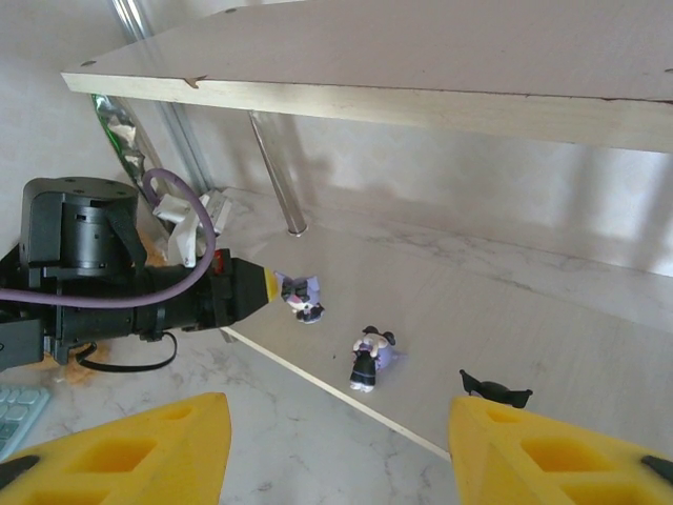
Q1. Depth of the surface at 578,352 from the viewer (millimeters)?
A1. Approx. 369 mm

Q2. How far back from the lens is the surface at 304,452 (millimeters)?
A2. Approx. 412 mm

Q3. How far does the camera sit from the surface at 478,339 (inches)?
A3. Approx. 15.7 in

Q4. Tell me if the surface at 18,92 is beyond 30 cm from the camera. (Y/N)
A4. Y

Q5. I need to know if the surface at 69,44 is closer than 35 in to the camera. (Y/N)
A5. Y

